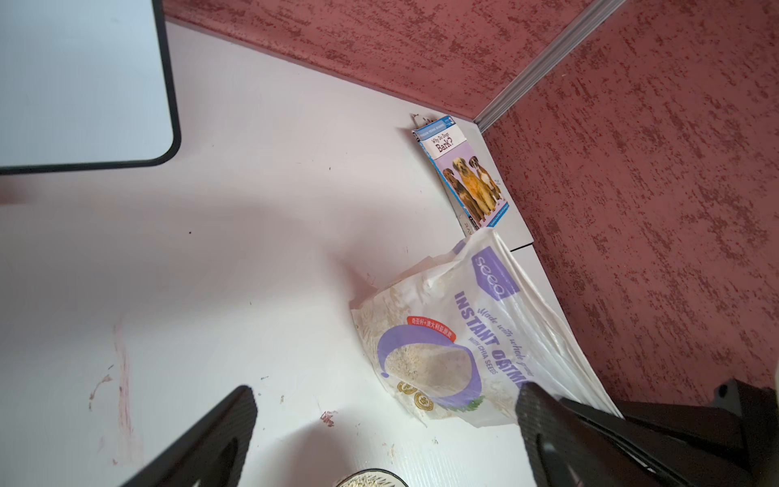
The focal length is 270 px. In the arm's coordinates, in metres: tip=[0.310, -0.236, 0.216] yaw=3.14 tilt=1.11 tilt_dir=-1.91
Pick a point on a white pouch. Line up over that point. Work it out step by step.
White pouch: at (461, 330)
Going straight down, the gripper lands at: (261, 409)
Gap right in the image ≈ 0.104 m
Gap up in the image ≈ 0.046 m
Image right, in the arm's axes = (cos(yaw), sin(yaw)) = (cos(3.14), sin(3.14)) = (-1.000, 0.002)
Image up, in the arm's axes = (-sin(yaw), cos(yaw)) = (-0.002, -1.000)
Move = gap right * image right + gap up * image up = 0.104 * (-1.000, 0.002) + 0.046 * (-0.002, -1.000) = (-0.104, -0.046) m
Goal = tip + move = (0.310, -0.236) + (-0.104, -0.046) = (0.206, -0.282) m
Distance to move = sqrt((-0.104)^2 + (-0.046)^2) = 0.114 m
Lined up to begin with (within 0.02 m)? 0.114 >= 0.02, so no
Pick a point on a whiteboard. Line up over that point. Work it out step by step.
Whiteboard: at (87, 98)
Going straight down, the gripper lands at: (261, 409)
Gap right in the image ≈ -0.164 m
Gap up in the image ≈ 0.164 m
Image right, in the arm's axes = (cos(yaw), sin(yaw)) = (cos(3.14), sin(3.14)) = (-1.000, 0.002)
Image up, in the arm's axes = (-sin(yaw), cos(yaw)) = (-0.002, -1.000)
Move = gap right * image right + gap up * image up = -0.164 * (-1.000, 0.002) + 0.164 * (-0.002, -1.000) = (0.164, -0.164) m
Goal = tip + move = (0.310, -0.236) + (0.164, -0.164) = (0.474, -0.400) m
Distance to move = sqrt(0.164^2 + (-0.164)^2) = 0.232 m
Lined up to begin with (within 0.02 m)? 0.232 >= 0.02, so no
